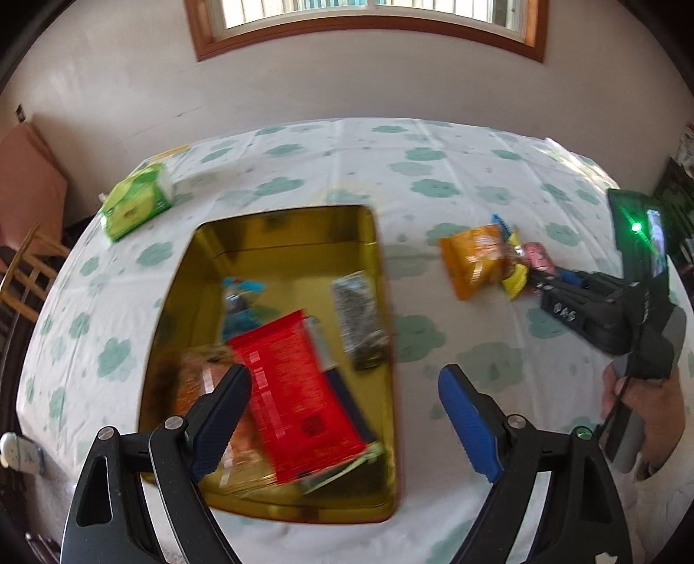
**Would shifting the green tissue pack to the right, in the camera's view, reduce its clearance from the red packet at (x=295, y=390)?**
yes

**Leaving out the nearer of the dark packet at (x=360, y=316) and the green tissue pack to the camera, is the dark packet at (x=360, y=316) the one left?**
no

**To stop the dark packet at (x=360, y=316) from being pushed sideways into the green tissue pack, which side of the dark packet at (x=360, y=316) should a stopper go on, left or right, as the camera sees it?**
left

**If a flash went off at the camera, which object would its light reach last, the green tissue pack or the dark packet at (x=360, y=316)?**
the green tissue pack

